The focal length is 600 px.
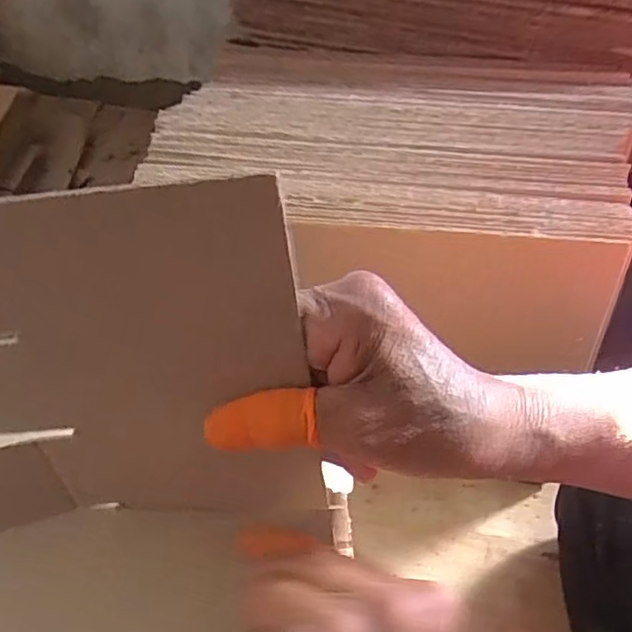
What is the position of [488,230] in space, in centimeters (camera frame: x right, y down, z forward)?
(11.4, -4.9, 41.4)

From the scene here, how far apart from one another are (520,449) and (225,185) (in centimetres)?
14.1

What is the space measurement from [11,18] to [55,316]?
2.489 feet

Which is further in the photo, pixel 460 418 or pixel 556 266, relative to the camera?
pixel 556 266

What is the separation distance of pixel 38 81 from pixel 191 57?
20.5 cm

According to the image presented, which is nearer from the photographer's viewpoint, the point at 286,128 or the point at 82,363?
the point at 82,363

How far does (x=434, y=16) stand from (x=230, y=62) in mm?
170

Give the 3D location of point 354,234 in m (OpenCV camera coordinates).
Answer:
(0.026, -0.048, 0.423)

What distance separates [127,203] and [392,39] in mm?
436

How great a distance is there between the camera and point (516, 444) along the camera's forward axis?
22.1 centimetres

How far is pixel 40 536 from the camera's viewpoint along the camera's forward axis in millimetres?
259

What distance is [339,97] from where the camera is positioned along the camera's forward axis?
0.520 metres

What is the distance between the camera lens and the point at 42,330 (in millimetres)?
212

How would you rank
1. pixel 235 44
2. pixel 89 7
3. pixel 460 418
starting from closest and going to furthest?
pixel 460 418 < pixel 235 44 < pixel 89 7

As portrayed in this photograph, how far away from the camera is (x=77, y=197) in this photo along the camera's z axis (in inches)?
7.02

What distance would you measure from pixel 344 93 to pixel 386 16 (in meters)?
0.075

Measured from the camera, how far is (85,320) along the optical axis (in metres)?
0.210

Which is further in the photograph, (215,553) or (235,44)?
(235,44)

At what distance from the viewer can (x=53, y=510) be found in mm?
264

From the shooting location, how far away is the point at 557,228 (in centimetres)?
41.5

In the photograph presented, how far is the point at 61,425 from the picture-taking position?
0.784 ft

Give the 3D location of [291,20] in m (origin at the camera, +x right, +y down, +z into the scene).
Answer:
(-0.020, -0.231, 0.559)

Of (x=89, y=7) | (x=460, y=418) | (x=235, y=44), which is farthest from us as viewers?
(x=89, y=7)
